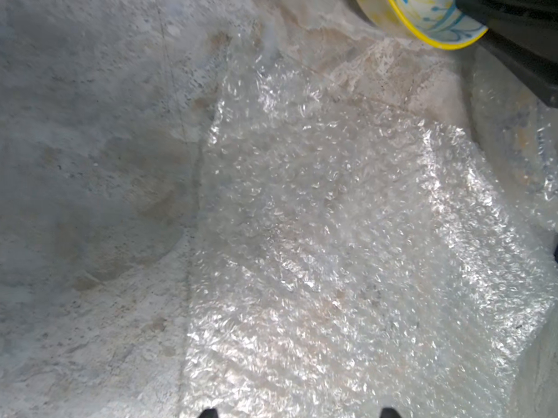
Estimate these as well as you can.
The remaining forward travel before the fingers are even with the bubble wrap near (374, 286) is 0.111 meters.
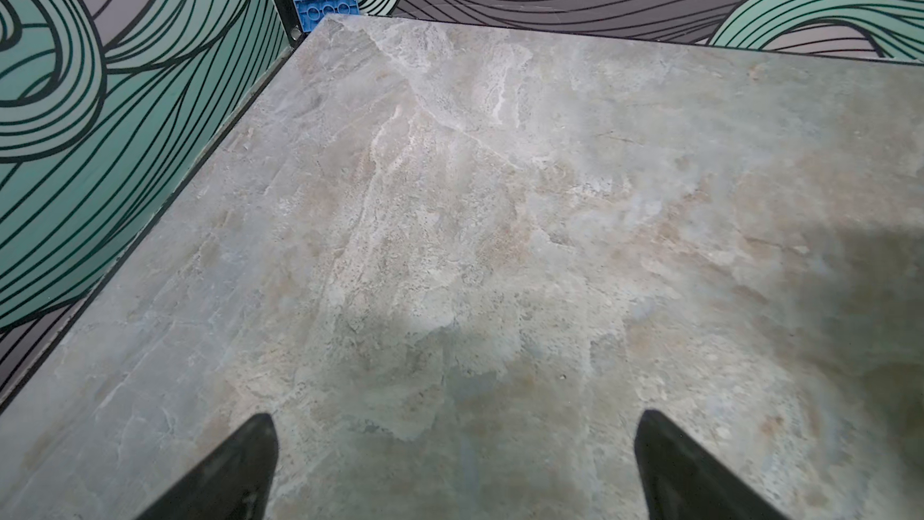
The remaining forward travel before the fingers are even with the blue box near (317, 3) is 0.391 meters.
